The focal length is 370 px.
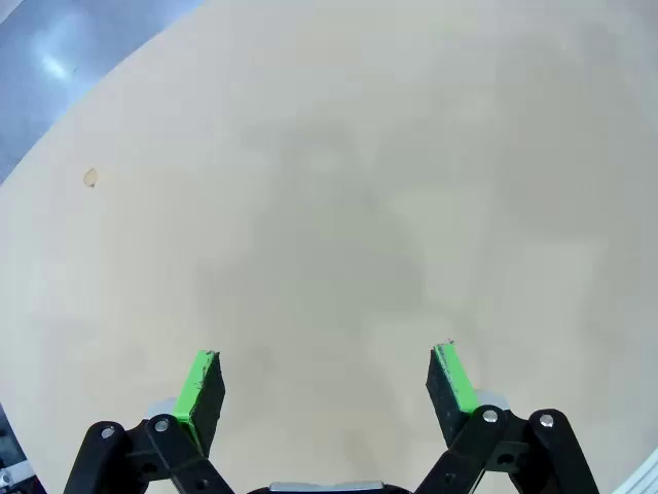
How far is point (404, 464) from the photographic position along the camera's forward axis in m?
0.235

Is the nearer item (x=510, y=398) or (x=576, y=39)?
(x=510, y=398)

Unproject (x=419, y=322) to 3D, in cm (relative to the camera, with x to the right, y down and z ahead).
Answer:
(6.3, 4.8, 24.7)

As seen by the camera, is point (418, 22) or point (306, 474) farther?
point (418, 22)

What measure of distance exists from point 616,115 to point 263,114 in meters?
0.312

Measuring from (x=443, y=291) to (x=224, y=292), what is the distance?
0.155 m

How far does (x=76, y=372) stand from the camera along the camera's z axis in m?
0.270

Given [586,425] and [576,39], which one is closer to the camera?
[586,425]

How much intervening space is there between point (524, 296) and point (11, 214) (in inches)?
19.44

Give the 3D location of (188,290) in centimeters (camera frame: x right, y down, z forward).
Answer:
(-10.4, 2.8, 26.6)

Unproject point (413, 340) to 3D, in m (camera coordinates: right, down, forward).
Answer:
(0.059, 0.059, 0.246)

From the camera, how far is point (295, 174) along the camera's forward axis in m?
0.269

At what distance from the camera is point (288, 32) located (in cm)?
28.7

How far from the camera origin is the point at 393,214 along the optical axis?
25.8cm

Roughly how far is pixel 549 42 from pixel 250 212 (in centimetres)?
30.8

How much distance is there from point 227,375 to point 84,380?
0.144 metres

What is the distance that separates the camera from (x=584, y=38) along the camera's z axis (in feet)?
0.851

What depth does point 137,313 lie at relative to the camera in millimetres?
269

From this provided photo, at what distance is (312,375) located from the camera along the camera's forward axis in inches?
9.84

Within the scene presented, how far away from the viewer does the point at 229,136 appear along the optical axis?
0.278 m

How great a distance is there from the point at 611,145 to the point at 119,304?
1.428 feet
